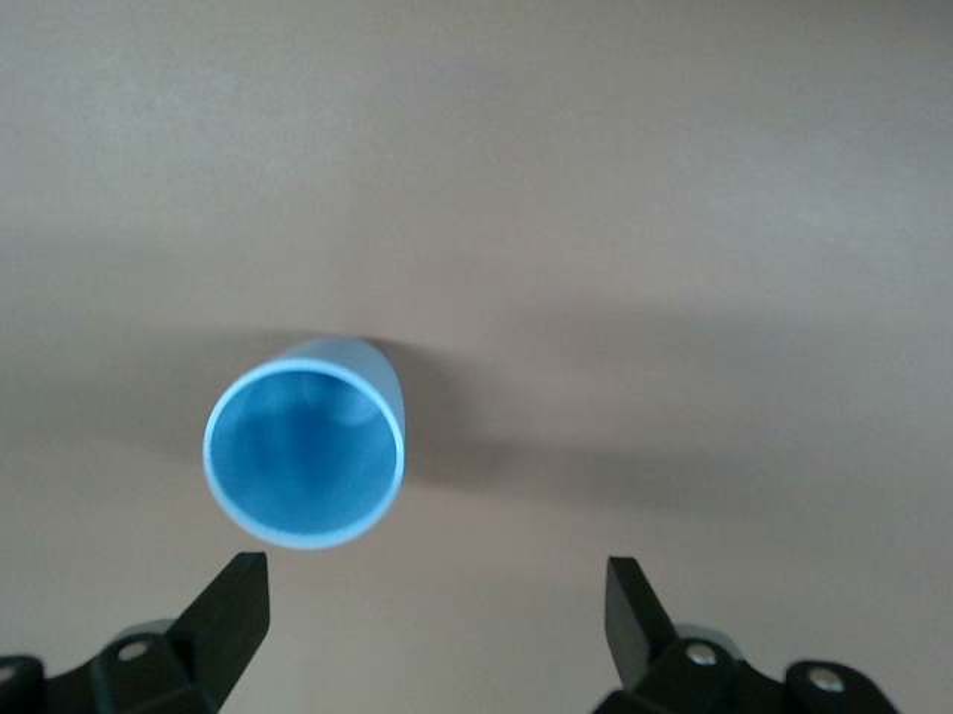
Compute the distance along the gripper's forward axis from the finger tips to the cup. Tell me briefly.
Roughly 13.9 centimeters ahead of the tips.
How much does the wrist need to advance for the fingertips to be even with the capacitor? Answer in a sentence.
The camera can't see the capacitor from here.
